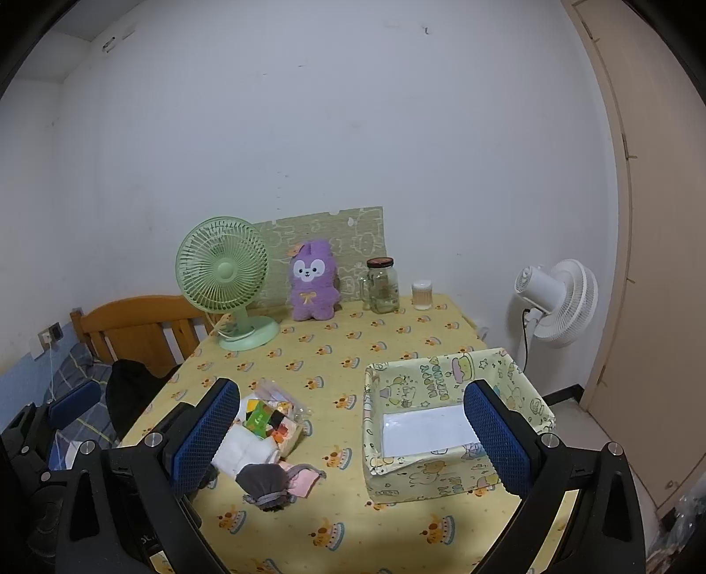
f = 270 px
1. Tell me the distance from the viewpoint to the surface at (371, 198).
74.7 cm
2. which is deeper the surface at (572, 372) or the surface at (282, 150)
The surface at (572, 372)
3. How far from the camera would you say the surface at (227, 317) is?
84.0 cm
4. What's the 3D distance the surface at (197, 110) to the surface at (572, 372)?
193.6 cm
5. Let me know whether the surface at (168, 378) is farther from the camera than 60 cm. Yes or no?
Yes
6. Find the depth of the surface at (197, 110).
61.2 cm
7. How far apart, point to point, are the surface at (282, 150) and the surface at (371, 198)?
30.5 cm
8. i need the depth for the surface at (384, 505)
24.5 cm
